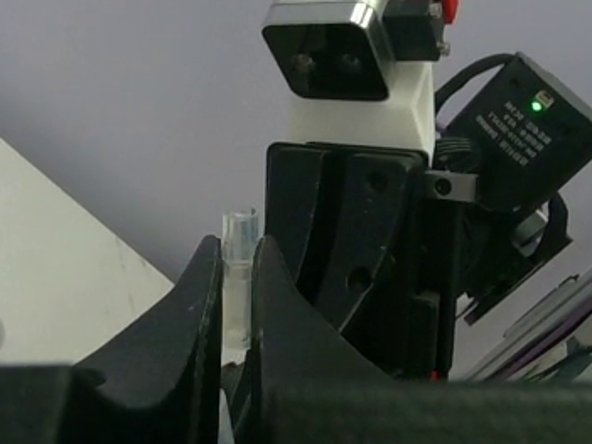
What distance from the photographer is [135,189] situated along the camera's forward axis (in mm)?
777

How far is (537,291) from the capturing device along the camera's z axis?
75.8 cm

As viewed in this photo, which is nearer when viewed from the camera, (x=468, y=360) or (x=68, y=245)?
(x=68, y=245)

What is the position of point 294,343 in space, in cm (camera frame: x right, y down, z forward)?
(0.0, 1.5, 8.3)

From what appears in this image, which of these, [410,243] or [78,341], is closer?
[410,243]

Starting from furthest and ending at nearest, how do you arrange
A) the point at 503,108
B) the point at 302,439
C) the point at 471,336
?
the point at 471,336 → the point at 503,108 → the point at 302,439

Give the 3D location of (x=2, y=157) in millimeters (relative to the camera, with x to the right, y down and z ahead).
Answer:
(-321, -70, 701)

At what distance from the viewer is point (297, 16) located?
0.221 m

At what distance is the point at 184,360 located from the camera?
0.078 meters

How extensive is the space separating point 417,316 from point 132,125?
582mm

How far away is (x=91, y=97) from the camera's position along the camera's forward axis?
0.741 m

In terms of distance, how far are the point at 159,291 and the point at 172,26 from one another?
292mm

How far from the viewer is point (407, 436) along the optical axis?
0.033 meters

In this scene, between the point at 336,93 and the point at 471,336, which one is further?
the point at 471,336

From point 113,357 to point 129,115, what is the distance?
69.9cm

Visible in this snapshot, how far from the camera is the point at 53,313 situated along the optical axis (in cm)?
59.3

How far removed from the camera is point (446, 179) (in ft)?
0.752

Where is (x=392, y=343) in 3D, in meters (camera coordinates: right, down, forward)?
(0.034, 0.042, 0.236)

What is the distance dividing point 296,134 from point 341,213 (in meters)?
0.049

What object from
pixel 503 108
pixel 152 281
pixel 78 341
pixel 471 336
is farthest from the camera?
pixel 471 336

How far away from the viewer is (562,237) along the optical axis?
0.365 metres

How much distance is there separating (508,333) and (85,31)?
59.2 cm

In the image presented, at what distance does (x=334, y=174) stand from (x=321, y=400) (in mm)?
203
